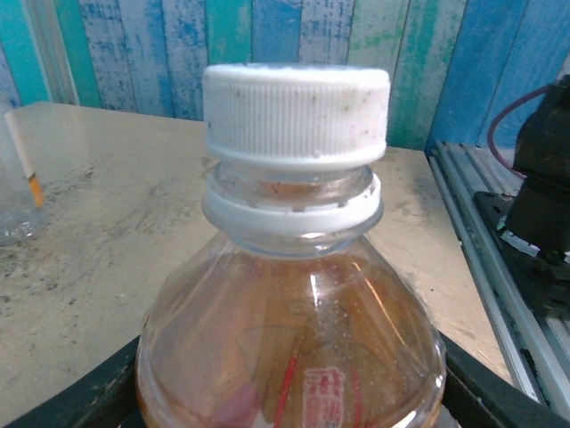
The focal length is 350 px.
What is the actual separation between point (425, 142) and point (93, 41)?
64.4cm

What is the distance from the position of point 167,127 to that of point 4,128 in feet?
1.051

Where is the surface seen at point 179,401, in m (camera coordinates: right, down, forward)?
(-0.019, 0.034, 0.062)

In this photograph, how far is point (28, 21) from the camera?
2.031ft

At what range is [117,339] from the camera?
0.229 metres

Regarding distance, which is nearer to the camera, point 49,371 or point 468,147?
point 49,371

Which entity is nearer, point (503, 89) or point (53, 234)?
point (53, 234)

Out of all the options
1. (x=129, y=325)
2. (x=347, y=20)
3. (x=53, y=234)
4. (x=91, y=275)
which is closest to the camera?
(x=129, y=325)

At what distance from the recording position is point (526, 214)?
319 mm

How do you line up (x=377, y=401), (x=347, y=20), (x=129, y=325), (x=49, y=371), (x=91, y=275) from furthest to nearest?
1. (x=347, y=20)
2. (x=91, y=275)
3. (x=129, y=325)
4. (x=49, y=371)
5. (x=377, y=401)

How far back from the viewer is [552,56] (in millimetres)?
519

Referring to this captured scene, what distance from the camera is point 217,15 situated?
579 millimetres

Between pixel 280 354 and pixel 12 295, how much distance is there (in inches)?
10.95

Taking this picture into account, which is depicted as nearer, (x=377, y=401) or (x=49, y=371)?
(x=377, y=401)

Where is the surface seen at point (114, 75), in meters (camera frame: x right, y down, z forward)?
(-0.336, -0.271, 0.673)

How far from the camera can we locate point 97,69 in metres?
0.675

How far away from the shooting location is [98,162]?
45.0 cm

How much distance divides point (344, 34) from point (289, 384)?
0.596 m

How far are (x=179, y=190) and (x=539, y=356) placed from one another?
366mm

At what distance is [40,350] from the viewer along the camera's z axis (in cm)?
21.7

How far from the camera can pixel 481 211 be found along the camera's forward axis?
40.5 centimetres

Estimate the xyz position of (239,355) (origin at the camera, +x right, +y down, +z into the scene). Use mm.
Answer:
(-9, 26, 64)

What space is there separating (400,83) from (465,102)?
0.113 metres
